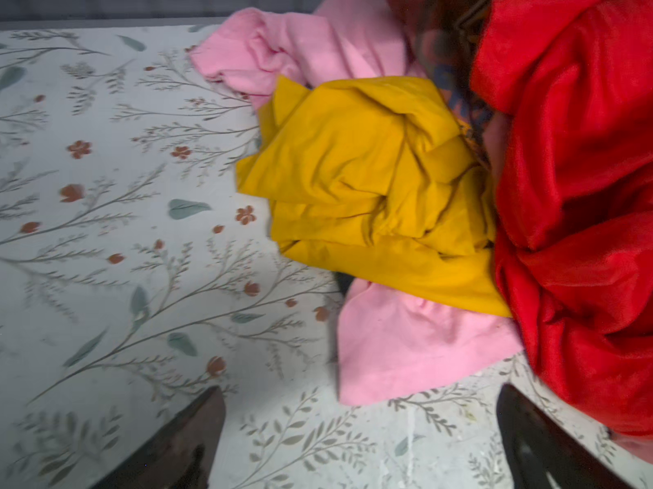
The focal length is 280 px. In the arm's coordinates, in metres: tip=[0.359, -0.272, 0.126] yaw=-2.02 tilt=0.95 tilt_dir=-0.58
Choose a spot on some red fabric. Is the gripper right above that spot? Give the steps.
Red fabric: at (625, 194)
Going straight down, the gripper lands at: (327, 398)
Error right in the image ≈ 0.151 m
Error up in the image ≈ 0.095 m
Image right, in the arm's axes = (cos(yaw), sin(yaw)) = (cos(-2.02), sin(-2.02)) = (-0.434, -0.901)
Image up, in the arm's axes = (-sin(yaw), cos(yaw)) = (0.901, -0.434)
Move = error right × image right + error up × image up = 0.151 × (-0.434, -0.901) + 0.095 × (0.901, -0.434) = (0.020, -0.177) m
New position = tip + move = (0.359, -0.272) + (0.020, -0.177) = (0.379, -0.449) m
Length of the move = √(0.020² + (-0.177)²) = 0.178 m
Lined up (within 0.02 m)? 0.178 ≥ 0.02, so no
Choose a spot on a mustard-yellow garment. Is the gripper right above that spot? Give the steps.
Mustard-yellow garment: at (366, 172)
Going straight down, the gripper lands at: (327, 398)
Error right in the image ≈ 0.017 m
Error up in the image ≈ 0.142 m
Image right, in the arm's axes = (cos(yaw), sin(yaw)) = (cos(-2.02), sin(-2.02)) = (-0.434, -0.901)
Image up, in the arm's axes = (-sin(yaw), cos(yaw)) = (0.901, -0.434)
Move = error right × image right + error up × image up = 0.017 × (-0.434, -0.901) + 0.142 × (0.901, -0.434) = (0.121, -0.077) m
New position = tip + move = (0.359, -0.272) + (0.121, -0.077) = (0.480, -0.349) m
Length of the move = √(0.121² + (-0.077)²) = 0.143 m
Lined up (within 0.02 m)? 0.143 ≥ 0.02, so no
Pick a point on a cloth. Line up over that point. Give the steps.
Cloth: at (412, 343)
Going straight down, the gripper lands at: (327, 398)
Error right in the image ≈ 0.061 m
Error up in the image ≈ 0.034 m
Image right, in the arm's axes = (cos(yaw), sin(yaw)) = (cos(-2.02), sin(-2.02)) = (-0.434, -0.901)
Image up, in the arm's axes = (-sin(yaw), cos(yaw)) = (0.901, -0.434)
Move = error right × image right + error up × image up = 0.061 × (-0.434, -0.901) + 0.034 × (0.901, -0.434) = (0.004, -0.070) m
New position = tip + move = (0.359, -0.272) + (0.004, -0.070) = (0.363, -0.342) m
Length of the move = √(0.004² + (-0.070)²) = 0.070 m
Lined up already (within 0.02 m)? 0.070 ≥ 0.02, so no
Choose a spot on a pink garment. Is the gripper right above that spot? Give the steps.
Pink garment: at (344, 43)
Going straight down, the gripper lands at: (327, 398)
Error right in the image ≈ -0.005 m, ignoring height (the point only appears right of the landing spot because of the viewpoint)
Error up in the image ≈ 0.232 m
Image right, in the arm's axes = (cos(yaw), sin(yaw)) = (cos(-2.02), sin(-2.02)) = (-0.434, -0.901)
Image up, in the arm's axes = (-sin(yaw), cos(yaw)) = (0.901, -0.434)
Move = error right × image right + error up × image up = -0.005 × (-0.434, -0.901) + 0.232 × (0.901, -0.434) = (0.211, -0.096) m
New position = tip + move = (0.359, -0.272) + (0.211, -0.096) = (0.570, -0.368) m
Length of the move = √(0.211² + (-0.096)²) = 0.232 m
Lined up (within 0.02 m)? 0.232 ≥ 0.02, so no
